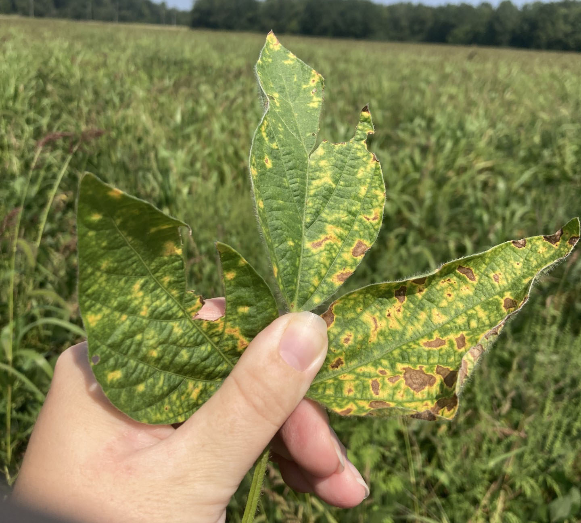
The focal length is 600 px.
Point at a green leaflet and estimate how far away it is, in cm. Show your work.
Location: (310, 186)
Edge pixels: (270, 32), (329, 295)
Apparent span = √((329 - 270)² + (295 - 32)²) = 270 px
Actual span ≈ 8.2 cm
Distance = focal length · actual span / apparent span = 600 · 8.2 / 270 = 18.2 cm
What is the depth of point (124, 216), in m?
0.147
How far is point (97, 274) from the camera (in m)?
0.152
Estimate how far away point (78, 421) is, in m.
0.225
